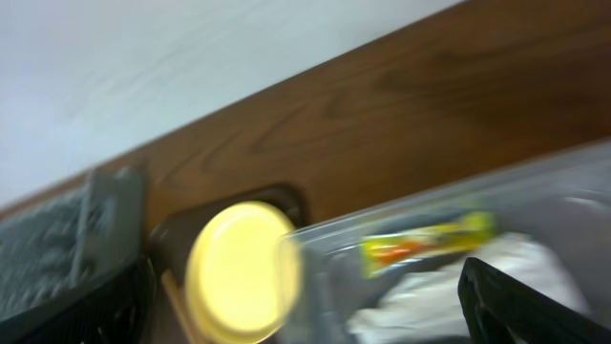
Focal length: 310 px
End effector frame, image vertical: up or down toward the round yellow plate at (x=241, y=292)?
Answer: Down
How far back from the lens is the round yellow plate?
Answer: 43.0cm
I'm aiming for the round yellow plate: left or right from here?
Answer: Left
